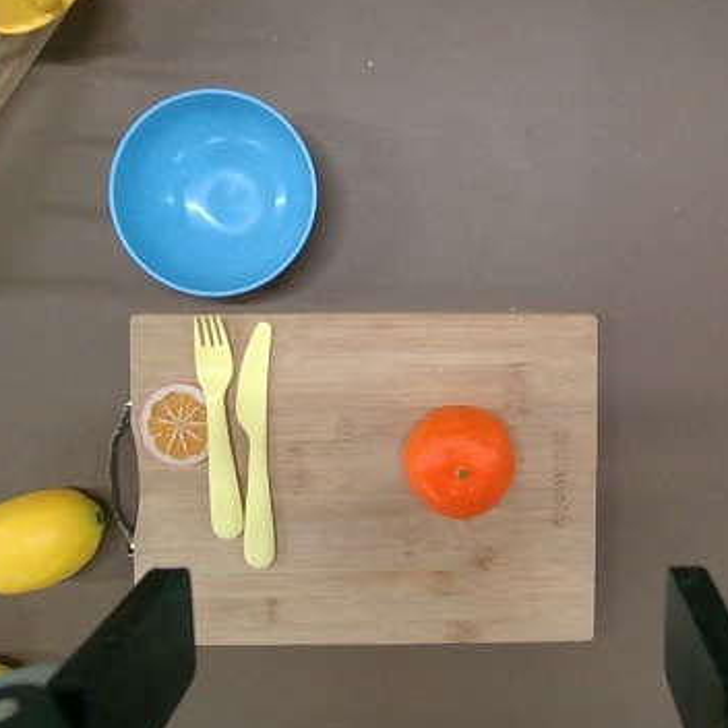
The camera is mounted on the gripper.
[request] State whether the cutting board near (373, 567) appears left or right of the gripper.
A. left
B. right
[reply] A
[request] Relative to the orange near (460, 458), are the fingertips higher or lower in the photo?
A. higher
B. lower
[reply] B
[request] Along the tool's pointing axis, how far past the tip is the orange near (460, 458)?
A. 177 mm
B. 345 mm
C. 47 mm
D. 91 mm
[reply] B
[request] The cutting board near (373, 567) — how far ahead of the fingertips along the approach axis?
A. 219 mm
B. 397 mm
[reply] B
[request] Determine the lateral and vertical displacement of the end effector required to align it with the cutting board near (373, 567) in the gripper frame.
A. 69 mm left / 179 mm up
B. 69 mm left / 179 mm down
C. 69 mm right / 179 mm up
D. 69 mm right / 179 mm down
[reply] B
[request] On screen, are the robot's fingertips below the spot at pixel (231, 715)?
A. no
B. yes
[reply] A
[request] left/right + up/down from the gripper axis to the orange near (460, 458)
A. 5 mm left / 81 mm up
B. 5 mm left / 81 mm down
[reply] B
